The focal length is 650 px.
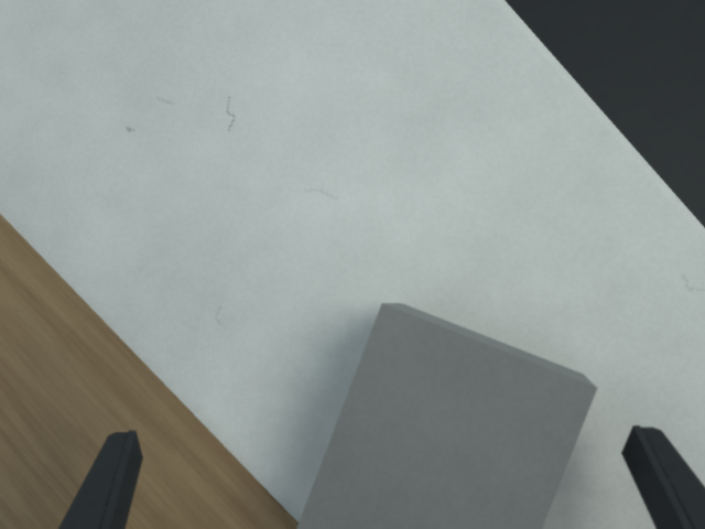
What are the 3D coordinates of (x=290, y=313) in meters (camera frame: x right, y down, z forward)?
(-0.014, 0.011, 0.148)

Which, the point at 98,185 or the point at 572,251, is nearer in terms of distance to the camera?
the point at 572,251

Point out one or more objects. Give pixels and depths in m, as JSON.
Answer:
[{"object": "block", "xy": [447, 432], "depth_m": 0.115}]

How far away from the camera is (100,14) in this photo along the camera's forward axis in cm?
16.5

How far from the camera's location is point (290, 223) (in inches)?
5.88

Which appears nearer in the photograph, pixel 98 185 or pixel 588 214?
pixel 588 214

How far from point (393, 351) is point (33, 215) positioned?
106 millimetres

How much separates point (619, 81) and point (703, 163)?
5.60 inches

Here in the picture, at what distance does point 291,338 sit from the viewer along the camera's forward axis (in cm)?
14.8

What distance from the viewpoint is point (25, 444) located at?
162 mm

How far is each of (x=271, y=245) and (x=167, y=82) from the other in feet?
0.163

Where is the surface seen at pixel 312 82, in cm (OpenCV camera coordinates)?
(-0.9, -4.2, 15.0)

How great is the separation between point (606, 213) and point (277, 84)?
7.8 cm

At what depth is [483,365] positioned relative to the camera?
115 millimetres

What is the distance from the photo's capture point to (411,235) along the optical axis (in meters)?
0.143

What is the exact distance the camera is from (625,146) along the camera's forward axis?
0.440 ft

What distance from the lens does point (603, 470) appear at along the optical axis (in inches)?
5.15
